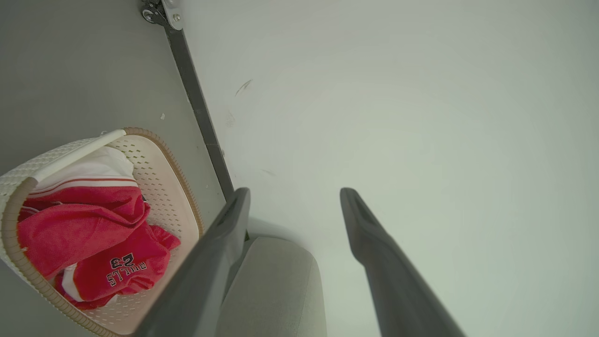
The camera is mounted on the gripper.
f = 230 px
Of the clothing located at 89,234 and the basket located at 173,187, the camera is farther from the basket.
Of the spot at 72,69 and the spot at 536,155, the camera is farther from the spot at 536,155.
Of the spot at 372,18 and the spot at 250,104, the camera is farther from the spot at 250,104.
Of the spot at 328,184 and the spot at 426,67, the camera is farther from the spot at 328,184.
